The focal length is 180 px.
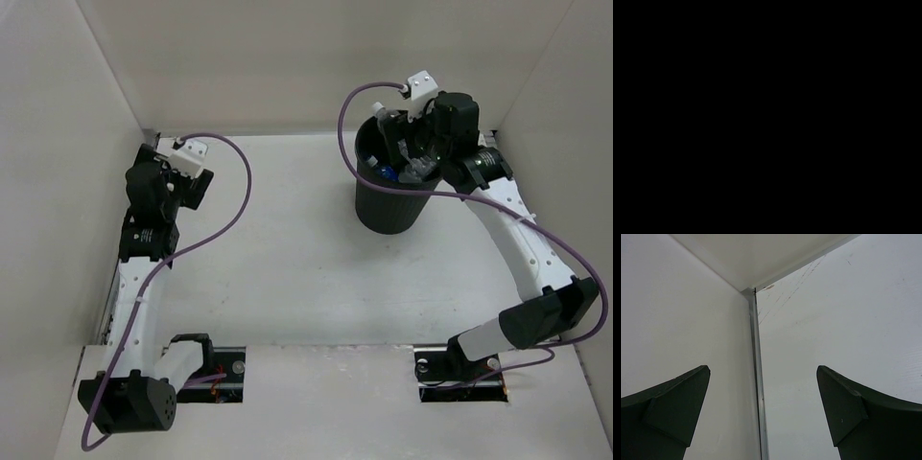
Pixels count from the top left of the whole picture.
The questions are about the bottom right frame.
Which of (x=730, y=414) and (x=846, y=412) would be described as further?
(x=730, y=414)

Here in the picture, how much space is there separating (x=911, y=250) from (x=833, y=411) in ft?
1.489

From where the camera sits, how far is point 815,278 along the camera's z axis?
51.1 centimetres

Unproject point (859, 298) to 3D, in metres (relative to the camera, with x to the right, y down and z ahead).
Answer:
(0.201, -0.119, 0.422)

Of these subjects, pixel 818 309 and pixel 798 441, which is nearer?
pixel 798 441

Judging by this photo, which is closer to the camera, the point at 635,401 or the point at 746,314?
the point at 635,401

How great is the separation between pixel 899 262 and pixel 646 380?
0.556 m

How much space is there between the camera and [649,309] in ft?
1.176

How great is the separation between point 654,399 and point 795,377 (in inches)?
15.45

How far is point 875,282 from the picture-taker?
412 mm

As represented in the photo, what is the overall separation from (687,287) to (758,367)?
0.293m

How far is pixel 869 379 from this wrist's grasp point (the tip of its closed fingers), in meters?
0.293

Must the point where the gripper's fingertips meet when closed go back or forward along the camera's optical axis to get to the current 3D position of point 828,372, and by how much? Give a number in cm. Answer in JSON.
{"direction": "back", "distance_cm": 2.5}

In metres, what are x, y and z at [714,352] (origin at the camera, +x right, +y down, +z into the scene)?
(-0.151, 0.007, 0.476)

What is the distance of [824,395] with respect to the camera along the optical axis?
13.0 centimetres

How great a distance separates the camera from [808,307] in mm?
495

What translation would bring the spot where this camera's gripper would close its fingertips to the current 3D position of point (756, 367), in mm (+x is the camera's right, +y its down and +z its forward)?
(-45, 39, 424)

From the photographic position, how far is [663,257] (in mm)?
428

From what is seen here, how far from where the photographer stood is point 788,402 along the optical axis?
443 mm

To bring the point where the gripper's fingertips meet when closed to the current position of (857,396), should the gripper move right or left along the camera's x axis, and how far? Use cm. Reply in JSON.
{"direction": "right", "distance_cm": 4.5}

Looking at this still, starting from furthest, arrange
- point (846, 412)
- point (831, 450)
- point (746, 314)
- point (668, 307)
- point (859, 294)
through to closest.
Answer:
point (746, 314) > point (859, 294) > point (668, 307) > point (831, 450) > point (846, 412)

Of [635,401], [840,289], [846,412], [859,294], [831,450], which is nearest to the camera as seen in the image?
[635,401]

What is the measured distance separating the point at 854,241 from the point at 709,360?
48.3cm

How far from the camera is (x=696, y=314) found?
0.461 m

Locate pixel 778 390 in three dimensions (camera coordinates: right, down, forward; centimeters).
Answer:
(1.4, 10.5, 46.9)

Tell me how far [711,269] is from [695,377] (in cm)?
54.3

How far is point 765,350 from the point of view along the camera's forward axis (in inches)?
20.89
